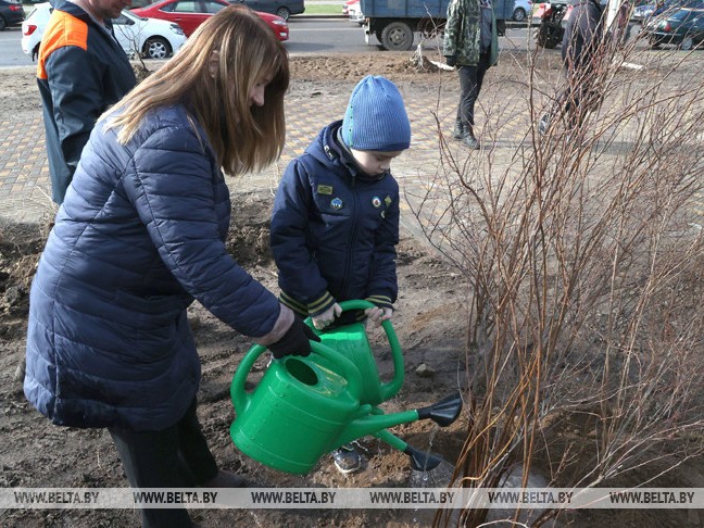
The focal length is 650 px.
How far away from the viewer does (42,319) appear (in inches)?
64.5

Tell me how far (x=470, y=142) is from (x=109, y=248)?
4887 mm

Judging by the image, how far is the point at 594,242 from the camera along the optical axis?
1.65 meters

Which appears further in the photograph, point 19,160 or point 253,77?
point 19,160

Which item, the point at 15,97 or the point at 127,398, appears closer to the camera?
the point at 127,398

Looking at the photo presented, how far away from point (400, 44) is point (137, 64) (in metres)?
5.91

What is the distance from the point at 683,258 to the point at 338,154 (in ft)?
3.58

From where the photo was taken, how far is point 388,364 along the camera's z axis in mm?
2996

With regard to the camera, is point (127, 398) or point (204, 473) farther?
point (204, 473)

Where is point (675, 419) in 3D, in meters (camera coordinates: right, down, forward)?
(0.94, 0.46, 1.89)

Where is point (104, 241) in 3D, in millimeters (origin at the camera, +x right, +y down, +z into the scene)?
(-589, -53, 1539)

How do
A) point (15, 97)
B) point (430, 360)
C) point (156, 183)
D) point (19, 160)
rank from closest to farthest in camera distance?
point (156, 183) < point (430, 360) < point (19, 160) < point (15, 97)

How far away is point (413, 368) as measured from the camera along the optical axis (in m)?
2.99

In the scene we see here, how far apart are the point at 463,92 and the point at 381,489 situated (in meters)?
4.64

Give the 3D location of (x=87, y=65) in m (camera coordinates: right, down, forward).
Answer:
(-0.97, -0.72, 2.36)

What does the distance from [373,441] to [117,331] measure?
4.05 feet

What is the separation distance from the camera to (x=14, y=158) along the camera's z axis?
19.9ft

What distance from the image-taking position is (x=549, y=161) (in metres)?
1.56

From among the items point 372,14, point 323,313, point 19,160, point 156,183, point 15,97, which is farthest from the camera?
point 372,14

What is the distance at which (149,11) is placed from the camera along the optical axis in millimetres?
12983

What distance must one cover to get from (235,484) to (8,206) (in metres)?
3.33

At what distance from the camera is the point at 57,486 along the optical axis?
7.50 feet

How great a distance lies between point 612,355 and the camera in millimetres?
2090
